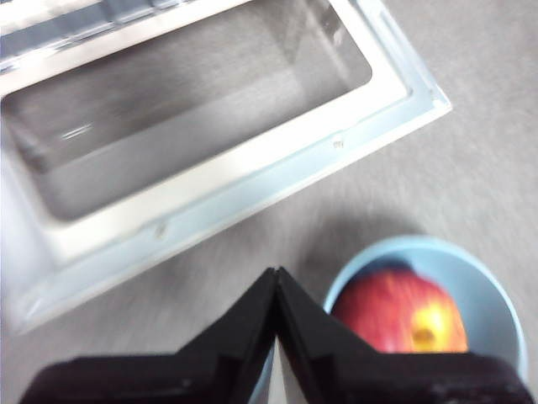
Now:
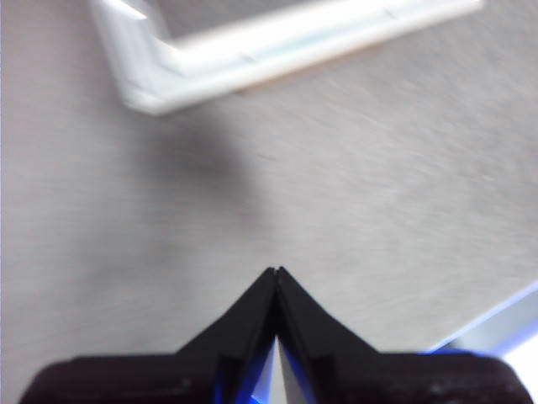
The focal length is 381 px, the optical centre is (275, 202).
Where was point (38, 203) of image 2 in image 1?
out of view
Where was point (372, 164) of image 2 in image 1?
hidden
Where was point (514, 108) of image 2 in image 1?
[495, 218]
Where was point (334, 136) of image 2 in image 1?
hidden
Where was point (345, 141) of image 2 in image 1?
hidden
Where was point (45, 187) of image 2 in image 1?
out of view
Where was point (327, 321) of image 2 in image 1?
on the gripper
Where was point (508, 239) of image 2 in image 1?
hidden
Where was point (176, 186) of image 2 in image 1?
hidden
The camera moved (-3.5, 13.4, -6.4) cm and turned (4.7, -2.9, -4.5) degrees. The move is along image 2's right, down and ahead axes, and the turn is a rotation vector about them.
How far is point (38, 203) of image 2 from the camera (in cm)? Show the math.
Same point in image 1: out of view, so can't triangulate
Estimated depth ≈ 27.3 cm
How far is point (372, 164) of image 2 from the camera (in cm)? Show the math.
Same point in image 1: hidden, so can't triangulate
Estimated depth ≈ 31.2 cm
